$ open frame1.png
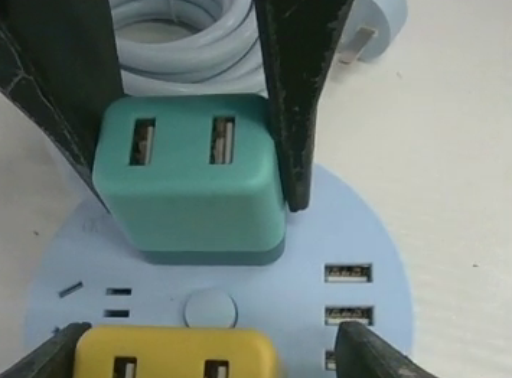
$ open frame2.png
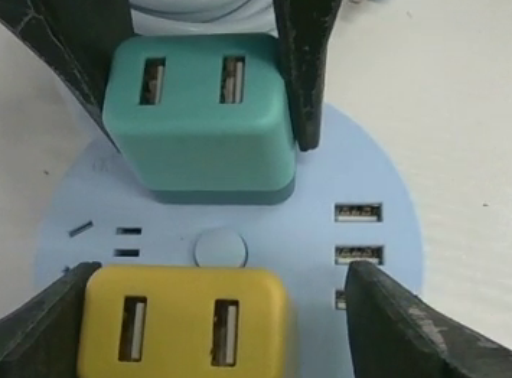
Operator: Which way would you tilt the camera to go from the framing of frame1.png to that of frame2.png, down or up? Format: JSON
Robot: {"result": "down"}
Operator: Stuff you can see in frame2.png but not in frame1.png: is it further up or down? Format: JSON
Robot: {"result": "down"}
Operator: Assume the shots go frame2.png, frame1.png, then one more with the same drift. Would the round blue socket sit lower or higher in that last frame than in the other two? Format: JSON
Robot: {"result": "lower"}
